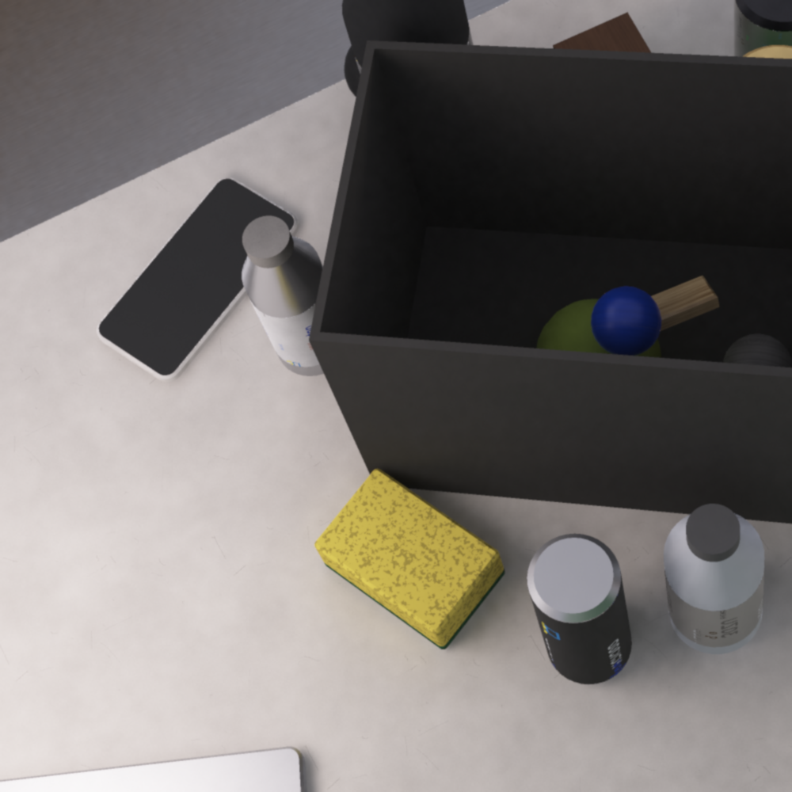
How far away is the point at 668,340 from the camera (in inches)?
50.66

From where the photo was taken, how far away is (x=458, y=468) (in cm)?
122.8

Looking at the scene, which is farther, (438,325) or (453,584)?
(438,325)

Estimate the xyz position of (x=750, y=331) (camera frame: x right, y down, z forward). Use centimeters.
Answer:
(23.4, -4.3, 128.0)

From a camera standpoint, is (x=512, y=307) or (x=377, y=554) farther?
(x=512, y=307)

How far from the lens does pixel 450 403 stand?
113.4 cm

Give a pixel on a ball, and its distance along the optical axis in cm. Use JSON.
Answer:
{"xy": [626, 321], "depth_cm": 115.8}

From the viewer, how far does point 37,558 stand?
129.7cm

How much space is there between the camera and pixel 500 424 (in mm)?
1150

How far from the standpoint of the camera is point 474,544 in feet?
3.976

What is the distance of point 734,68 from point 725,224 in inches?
7.26

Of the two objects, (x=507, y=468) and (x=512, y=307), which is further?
(x=512, y=307)

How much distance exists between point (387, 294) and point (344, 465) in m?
0.123

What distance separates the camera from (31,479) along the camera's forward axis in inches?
52.08

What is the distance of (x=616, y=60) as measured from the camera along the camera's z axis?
3.702 feet

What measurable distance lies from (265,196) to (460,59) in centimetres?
27.4

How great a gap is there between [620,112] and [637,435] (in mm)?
201

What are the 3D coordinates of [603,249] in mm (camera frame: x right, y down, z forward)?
(141, -100, 1322)
